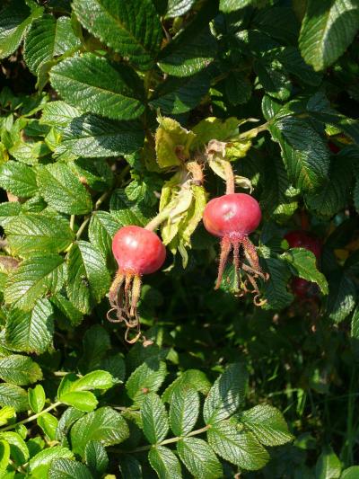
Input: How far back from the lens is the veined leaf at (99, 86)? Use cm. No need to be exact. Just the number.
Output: 37
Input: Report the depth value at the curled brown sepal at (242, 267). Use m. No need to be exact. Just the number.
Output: 0.40
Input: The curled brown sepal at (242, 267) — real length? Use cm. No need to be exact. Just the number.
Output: 3
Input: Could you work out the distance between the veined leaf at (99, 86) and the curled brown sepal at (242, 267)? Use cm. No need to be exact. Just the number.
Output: 10
